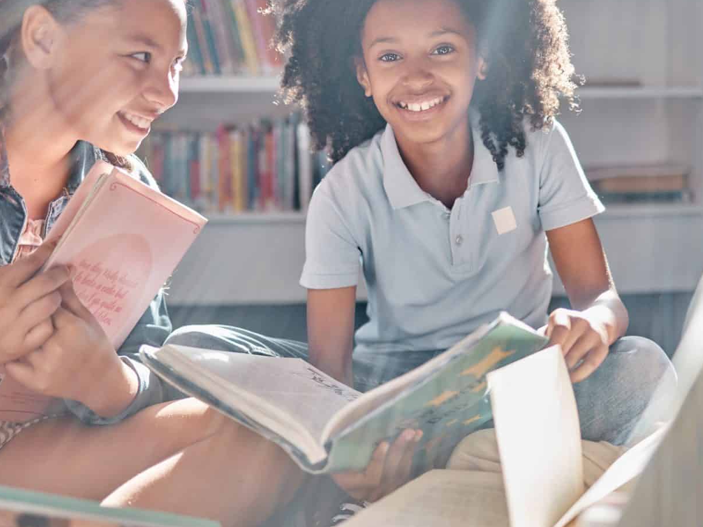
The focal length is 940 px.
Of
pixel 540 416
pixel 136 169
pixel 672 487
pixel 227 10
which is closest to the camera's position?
pixel 672 487

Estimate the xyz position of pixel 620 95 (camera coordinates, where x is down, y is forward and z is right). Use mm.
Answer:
(-517, 2864, 827)

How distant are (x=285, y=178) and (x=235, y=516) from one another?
1.91m

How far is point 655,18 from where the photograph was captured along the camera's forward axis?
3067 mm

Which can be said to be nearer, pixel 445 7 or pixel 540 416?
pixel 540 416

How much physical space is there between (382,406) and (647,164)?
2.58m

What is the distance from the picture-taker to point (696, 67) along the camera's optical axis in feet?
9.62

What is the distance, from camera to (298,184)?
2819 millimetres

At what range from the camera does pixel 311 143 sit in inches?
63.2

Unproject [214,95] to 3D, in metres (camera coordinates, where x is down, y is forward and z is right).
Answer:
(-0.54, 3.05, -0.44)

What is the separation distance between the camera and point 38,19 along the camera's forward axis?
1.11 meters

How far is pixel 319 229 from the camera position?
1.33m

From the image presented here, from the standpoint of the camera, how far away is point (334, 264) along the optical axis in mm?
1305

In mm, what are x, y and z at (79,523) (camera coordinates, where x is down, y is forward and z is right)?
(146, 538, -153)

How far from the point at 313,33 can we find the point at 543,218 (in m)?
0.50

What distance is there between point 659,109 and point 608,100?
0.17 metres

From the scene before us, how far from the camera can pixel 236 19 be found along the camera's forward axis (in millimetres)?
2703

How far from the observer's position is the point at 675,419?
423mm

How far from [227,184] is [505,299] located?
5.27 feet

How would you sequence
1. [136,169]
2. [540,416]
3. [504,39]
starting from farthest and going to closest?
[504,39] → [136,169] → [540,416]

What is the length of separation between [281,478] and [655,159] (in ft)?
8.12

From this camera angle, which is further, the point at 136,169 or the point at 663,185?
the point at 663,185
